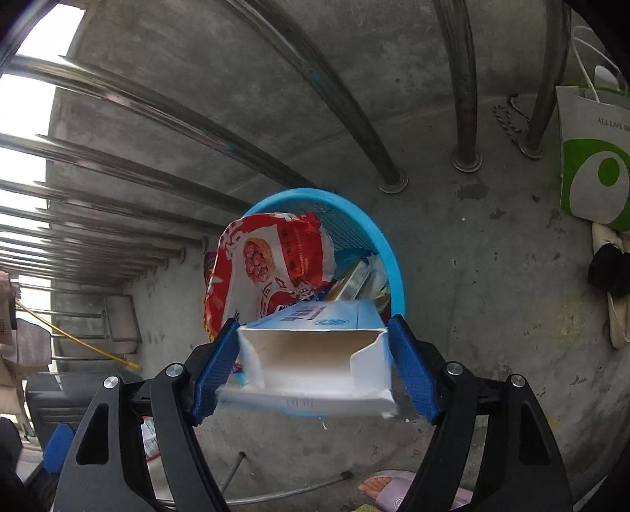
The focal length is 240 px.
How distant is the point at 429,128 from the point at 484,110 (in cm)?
13.1

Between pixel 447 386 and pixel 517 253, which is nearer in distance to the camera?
pixel 447 386

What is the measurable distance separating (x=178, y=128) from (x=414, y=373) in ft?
1.01

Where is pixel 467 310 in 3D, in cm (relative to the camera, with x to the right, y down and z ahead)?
(23.9, 7.8, 31.6)

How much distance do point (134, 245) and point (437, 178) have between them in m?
0.89

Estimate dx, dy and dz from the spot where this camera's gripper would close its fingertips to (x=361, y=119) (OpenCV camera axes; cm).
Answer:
(5.9, -20.9, 12.9)

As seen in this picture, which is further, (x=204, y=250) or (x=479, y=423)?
(x=204, y=250)

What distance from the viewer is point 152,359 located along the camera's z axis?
35.70 inches

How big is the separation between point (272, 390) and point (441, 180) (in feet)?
1.34

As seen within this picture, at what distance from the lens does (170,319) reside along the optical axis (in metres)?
0.80

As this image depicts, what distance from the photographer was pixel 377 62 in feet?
0.92

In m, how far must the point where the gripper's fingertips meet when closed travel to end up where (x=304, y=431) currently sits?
0.46

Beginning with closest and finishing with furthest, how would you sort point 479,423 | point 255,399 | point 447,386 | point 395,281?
point 447,386 → point 255,399 → point 395,281 → point 479,423

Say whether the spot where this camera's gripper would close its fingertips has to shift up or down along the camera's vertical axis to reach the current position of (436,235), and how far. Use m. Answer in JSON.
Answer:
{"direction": "up", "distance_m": 0.076}

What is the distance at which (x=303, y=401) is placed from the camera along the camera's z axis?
84mm

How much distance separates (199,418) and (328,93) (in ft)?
0.91

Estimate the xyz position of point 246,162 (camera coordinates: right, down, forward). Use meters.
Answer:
(-0.094, -0.137, 0.313)

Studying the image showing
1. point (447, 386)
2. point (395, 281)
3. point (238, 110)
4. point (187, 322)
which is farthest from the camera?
point (187, 322)

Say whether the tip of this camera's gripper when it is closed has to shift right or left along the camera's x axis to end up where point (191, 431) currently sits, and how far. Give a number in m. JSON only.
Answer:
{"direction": "left", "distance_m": 0.036}

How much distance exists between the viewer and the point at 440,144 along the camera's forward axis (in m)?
0.36

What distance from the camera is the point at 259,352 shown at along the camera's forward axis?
99mm

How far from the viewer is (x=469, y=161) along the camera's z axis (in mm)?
325

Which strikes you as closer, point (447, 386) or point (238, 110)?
point (447, 386)

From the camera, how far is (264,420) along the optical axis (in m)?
0.50

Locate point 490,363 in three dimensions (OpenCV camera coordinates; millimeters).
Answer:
(277, 161, 278)

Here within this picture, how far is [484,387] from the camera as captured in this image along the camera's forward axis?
0.06 meters

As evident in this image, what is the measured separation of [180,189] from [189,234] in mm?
366
